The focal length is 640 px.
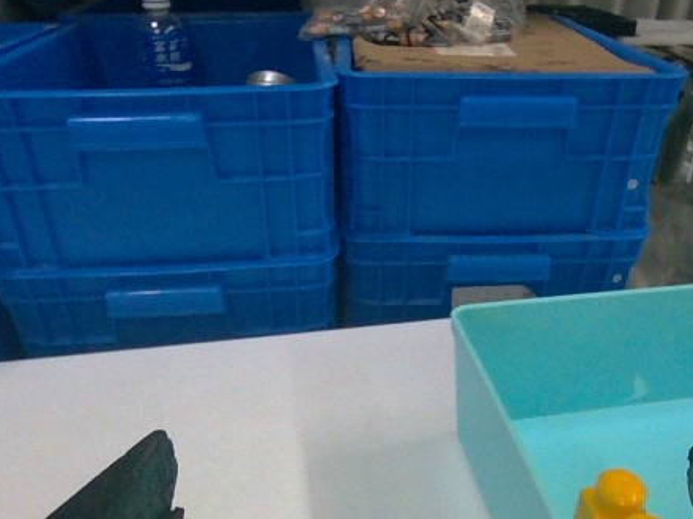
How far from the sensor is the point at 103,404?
49.6 cm

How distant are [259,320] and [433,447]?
0.245 meters

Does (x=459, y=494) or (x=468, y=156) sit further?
(x=468, y=156)

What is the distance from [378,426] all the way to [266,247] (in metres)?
0.207

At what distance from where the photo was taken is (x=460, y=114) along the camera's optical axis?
1.847 feet

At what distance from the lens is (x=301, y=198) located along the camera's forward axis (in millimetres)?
570

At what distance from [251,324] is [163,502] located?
53.0cm

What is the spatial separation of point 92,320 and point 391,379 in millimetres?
292

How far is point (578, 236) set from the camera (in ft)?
2.076

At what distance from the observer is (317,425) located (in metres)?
0.463

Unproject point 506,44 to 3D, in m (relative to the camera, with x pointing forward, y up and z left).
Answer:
(0.766, 0.257, -0.192)

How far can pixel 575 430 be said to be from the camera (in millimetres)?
441

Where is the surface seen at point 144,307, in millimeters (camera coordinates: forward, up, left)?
(587, -44, 182)

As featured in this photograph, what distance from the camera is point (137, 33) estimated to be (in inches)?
32.90

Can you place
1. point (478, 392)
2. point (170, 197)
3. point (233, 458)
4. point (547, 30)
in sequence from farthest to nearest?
point (547, 30) → point (170, 197) → point (233, 458) → point (478, 392)

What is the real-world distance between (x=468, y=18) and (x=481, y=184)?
255 millimetres

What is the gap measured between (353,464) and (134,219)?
0.290 m

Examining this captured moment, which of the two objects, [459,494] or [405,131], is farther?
[405,131]

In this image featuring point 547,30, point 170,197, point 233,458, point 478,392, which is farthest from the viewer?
point 547,30

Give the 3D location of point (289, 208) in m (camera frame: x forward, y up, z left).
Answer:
(0.572, 0.045, 0.050)

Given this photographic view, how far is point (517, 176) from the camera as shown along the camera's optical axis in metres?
0.608

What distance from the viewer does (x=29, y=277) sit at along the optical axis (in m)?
0.574

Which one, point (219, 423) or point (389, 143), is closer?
point (219, 423)
